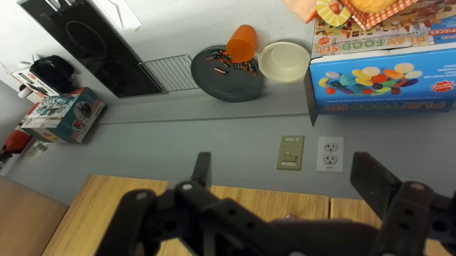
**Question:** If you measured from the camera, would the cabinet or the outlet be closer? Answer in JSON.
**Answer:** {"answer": "cabinet"}

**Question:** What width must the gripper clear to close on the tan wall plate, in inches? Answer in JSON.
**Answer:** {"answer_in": 2.7}

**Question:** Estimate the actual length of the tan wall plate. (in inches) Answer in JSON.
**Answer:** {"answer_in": 4.4}

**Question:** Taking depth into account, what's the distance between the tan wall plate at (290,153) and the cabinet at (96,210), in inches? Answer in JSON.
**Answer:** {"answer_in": 20.7}

